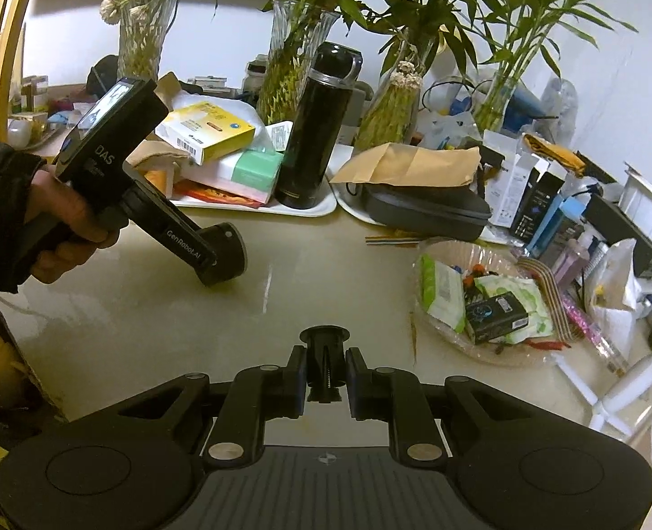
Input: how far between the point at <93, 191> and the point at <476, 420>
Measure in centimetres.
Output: 23.9 cm
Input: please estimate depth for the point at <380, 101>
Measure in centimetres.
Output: 59.9 cm
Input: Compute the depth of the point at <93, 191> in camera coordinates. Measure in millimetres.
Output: 183 mm
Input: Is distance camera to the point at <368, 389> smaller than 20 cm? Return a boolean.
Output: True
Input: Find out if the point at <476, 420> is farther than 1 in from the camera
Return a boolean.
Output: True
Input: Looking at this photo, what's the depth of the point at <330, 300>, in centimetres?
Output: 37.3 cm
